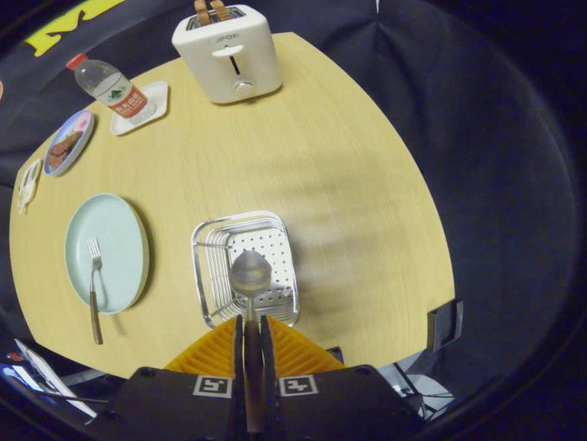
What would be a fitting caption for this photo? A gripper with a spoon at a table set with a toaster and dishes.
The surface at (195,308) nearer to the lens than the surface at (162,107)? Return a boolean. true
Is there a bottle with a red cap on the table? Yes, there is a clear bottle with a red cap on the table.
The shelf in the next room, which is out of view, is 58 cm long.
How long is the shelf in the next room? The shelf in the next room is 58 cm long.
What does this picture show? A gripper holds a spoon over a wire basket on a light wooden table that also has a toaster, a bottle, a fork and some plates on it.
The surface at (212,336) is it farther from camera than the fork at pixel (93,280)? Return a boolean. false
